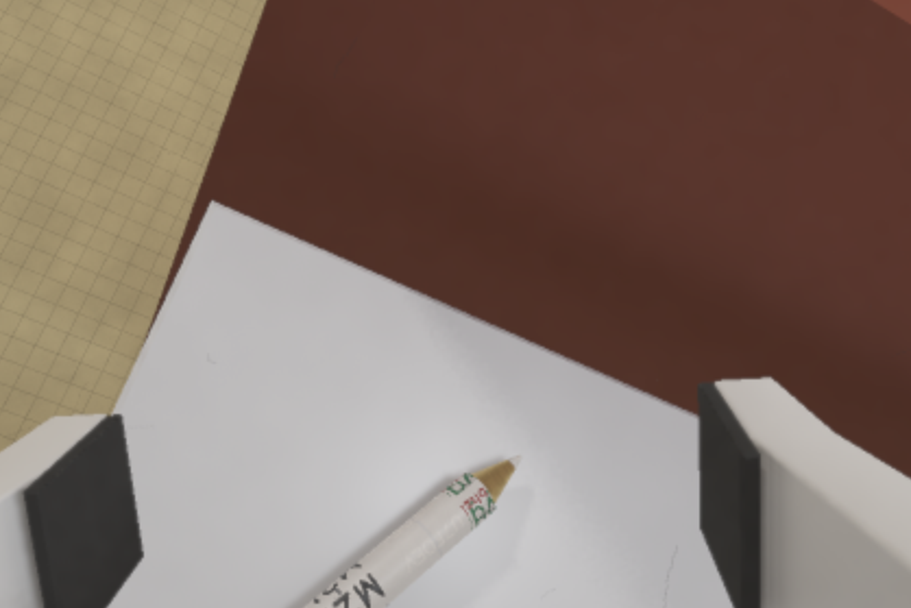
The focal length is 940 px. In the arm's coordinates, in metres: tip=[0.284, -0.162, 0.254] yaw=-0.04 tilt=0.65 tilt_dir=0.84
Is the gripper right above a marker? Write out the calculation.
Marker: pixel (347, 606)
Spot straight below the gripper: (238, 511)
Error right in the picture ~ 0.029 m
Error up in the picture ~ -0.029 m
Picture right, in the arm's axes = (cos(yaw), sin(yaw)) = (cos(-0.04), sin(-0.04)) = (0.999, -0.040)
Picture up, in the arm's axes = (-sin(yaw), cos(yaw)) = (0.040, 0.999)
Move = error right * picture right + error up * picture up = 0.029 * (0.999, -0.040) + (-0.029) * (0.040, 0.999) = (0.028, -0.030) m
New position = tip + move = (0.284, -0.162) + (0.028, -0.030) = (0.312, -0.192) m
Distance to move = sqrt(0.028**2 + (-0.030)**2) = 0.041 m
Lined up (within 0.02 m)? 0.041 >= 0.02, so no
